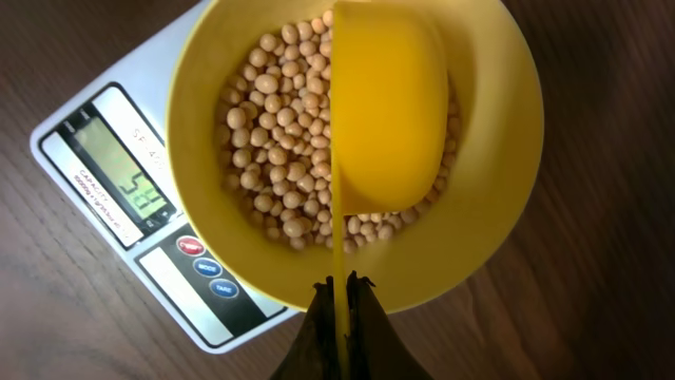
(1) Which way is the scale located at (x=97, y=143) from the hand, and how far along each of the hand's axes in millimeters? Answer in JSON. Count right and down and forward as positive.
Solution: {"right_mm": -115, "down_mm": -23, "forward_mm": 86}
